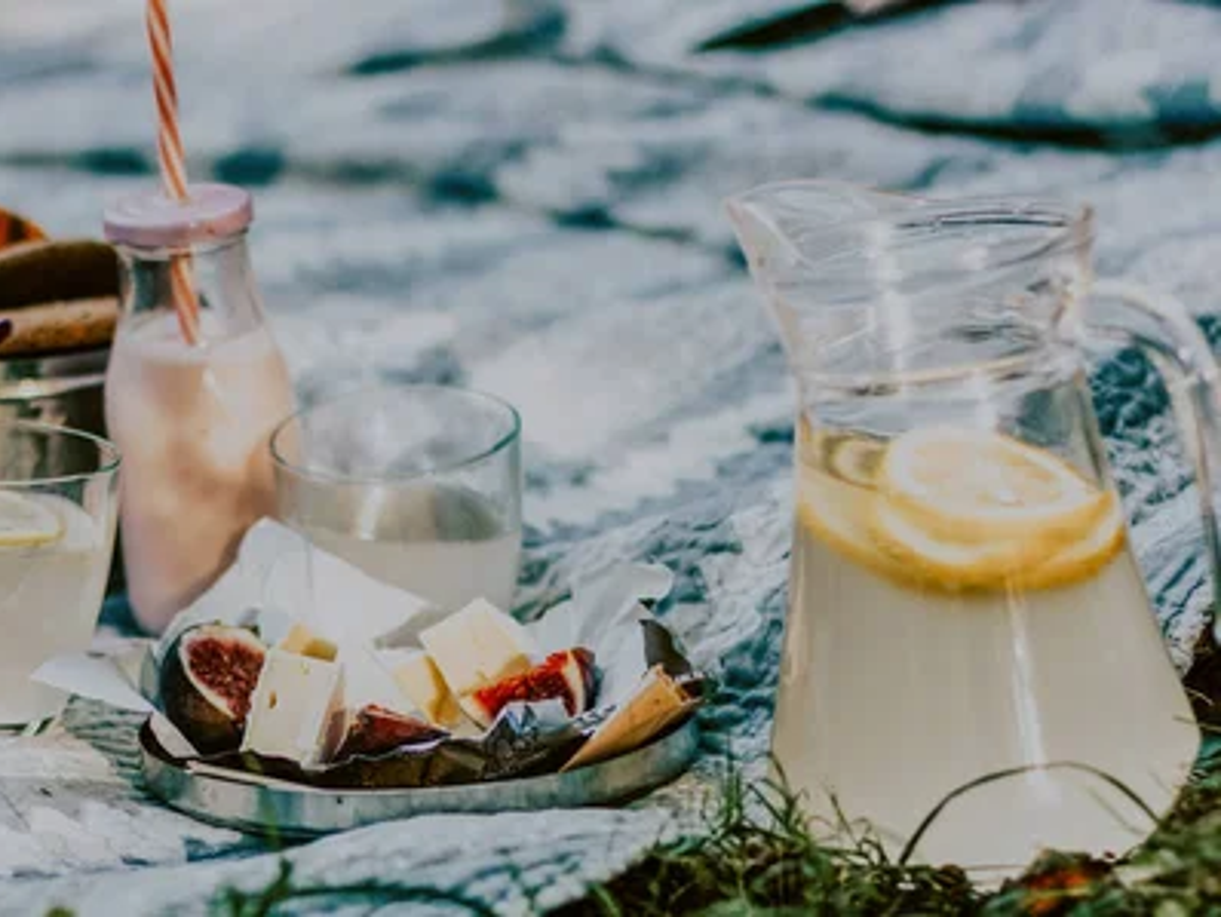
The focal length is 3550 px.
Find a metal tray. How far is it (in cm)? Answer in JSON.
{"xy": [406, 805], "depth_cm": 115.2}
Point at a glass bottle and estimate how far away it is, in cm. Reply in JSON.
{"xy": [191, 394], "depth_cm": 135.2}
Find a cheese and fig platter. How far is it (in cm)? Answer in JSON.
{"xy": [403, 700], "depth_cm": 122.0}
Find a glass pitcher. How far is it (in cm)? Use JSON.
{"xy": [967, 525], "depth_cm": 107.9}
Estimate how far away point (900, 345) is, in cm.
110.6
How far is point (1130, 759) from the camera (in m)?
1.092
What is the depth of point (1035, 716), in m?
1.088
